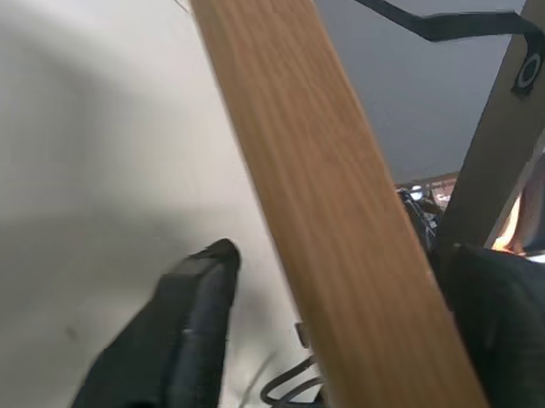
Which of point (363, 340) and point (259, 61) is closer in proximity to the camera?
point (363, 340)

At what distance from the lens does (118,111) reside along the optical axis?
243 mm

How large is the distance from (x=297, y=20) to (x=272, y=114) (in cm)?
2.4

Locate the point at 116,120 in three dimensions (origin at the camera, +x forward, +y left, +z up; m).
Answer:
(0.240, 0.078, 0.042)

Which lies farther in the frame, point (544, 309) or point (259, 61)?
point (259, 61)

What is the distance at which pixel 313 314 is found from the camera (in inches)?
3.02

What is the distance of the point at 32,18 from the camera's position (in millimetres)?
198

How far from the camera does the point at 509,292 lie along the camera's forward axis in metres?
0.07

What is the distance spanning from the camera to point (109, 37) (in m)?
0.25

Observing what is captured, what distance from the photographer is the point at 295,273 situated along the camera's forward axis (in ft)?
0.26

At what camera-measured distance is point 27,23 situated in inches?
7.64

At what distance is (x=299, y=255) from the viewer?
8.0 centimetres

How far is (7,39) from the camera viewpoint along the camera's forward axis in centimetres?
18.3

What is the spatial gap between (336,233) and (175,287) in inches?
1.23

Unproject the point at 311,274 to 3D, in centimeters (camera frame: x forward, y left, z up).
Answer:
(7.8, -0.7, -1.2)

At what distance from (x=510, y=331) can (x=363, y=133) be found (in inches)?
1.73

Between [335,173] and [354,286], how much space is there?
0.85 inches

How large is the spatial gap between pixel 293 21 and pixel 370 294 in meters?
0.06

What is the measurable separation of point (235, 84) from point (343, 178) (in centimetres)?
3.0

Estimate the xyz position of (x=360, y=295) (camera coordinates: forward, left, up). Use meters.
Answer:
(0.076, -0.015, -0.015)
